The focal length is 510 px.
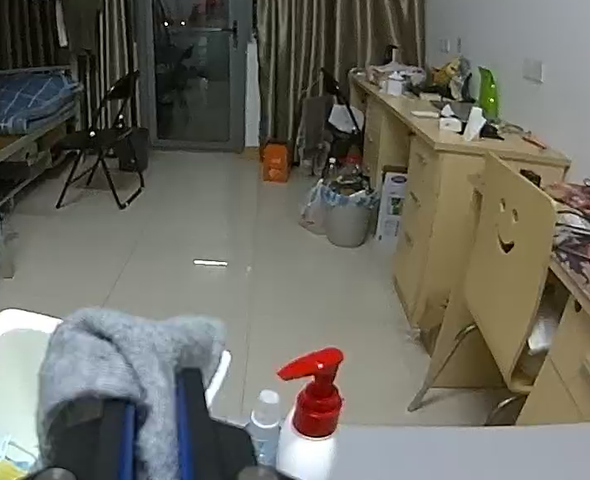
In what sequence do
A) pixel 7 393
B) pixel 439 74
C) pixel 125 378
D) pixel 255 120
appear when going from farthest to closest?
pixel 255 120 → pixel 439 74 → pixel 7 393 → pixel 125 378

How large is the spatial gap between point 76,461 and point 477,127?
1.855m

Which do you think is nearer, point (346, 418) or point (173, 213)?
point (346, 418)

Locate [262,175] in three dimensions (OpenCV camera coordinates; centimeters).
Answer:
(-21.9, -43.6, 349.0)

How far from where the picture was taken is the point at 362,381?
1.702 m

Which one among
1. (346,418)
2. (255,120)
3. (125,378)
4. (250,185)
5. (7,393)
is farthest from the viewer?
(255,120)

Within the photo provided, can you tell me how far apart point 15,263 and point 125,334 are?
236.6 centimetres

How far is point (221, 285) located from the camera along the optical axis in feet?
7.098

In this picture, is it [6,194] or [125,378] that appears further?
[6,194]

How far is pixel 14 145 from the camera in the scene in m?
2.414

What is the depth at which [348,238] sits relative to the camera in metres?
2.573

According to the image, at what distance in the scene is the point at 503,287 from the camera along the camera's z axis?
3.667 ft

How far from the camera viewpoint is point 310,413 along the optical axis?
0.280 metres

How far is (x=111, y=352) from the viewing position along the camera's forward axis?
4.22 inches

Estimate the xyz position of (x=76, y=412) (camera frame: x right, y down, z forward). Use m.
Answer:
(-0.045, 0.037, 0.098)

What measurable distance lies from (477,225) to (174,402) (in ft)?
4.555

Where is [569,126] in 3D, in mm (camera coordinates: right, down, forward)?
(1079, -418, 1716)

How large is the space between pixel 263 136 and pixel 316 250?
57.13 inches

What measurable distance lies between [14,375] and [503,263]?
3.468 ft

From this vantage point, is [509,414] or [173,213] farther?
[173,213]

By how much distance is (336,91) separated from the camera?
3.038m

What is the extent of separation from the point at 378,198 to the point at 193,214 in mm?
1028

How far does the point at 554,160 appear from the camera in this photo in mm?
1716
